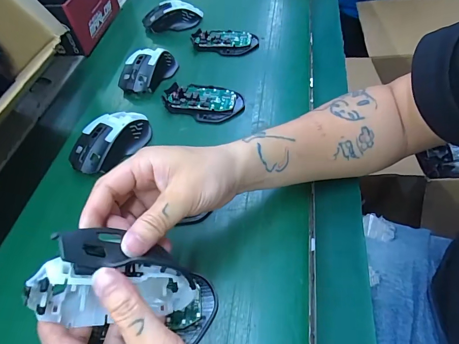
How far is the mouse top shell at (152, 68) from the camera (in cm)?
51.3
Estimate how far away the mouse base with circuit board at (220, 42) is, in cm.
55.9
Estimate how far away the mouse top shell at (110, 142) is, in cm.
41.6
